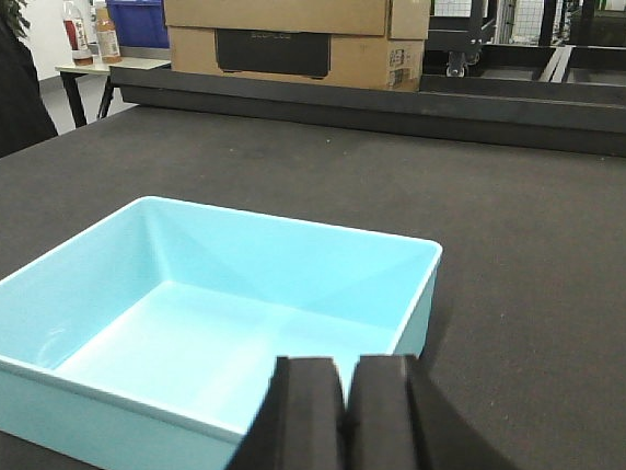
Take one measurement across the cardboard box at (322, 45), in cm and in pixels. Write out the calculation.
Real size ≈ 52.3 cm
Edge pixels: (171, 45), (424, 45)
Size in the image = 424 − 171 = 253 px
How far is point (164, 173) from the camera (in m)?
0.879
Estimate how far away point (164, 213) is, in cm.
55.8
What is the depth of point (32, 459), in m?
0.391
